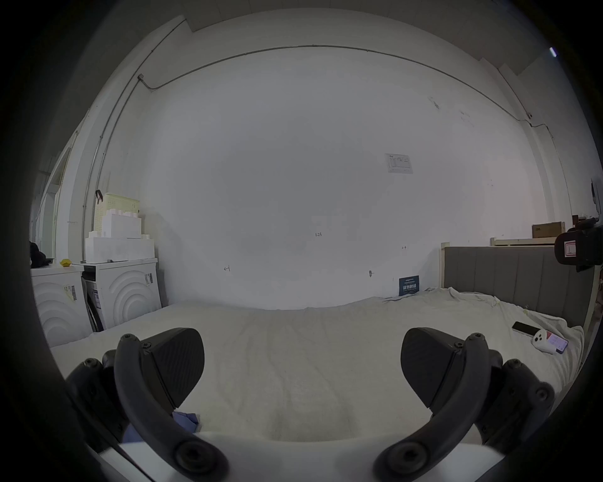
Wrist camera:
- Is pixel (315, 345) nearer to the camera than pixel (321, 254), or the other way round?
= pixel (315, 345)
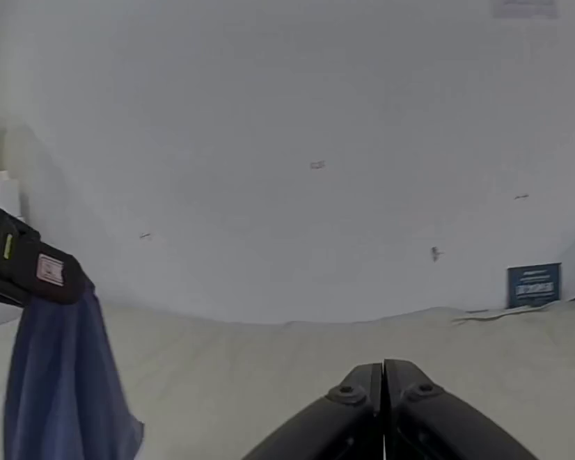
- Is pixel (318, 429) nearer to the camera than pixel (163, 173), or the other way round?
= pixel (318, 429)
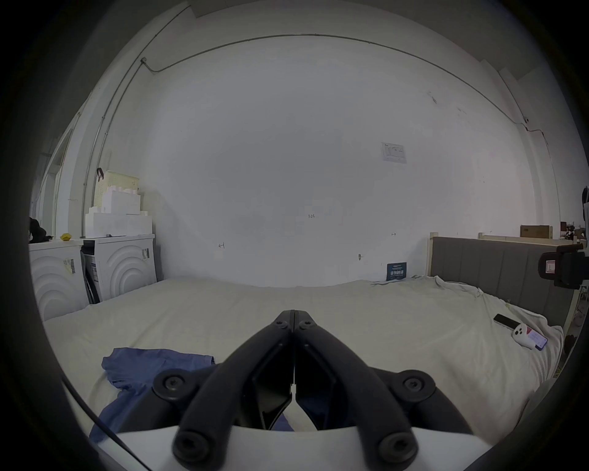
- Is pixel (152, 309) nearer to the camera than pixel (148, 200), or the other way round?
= pixel (152, 309)
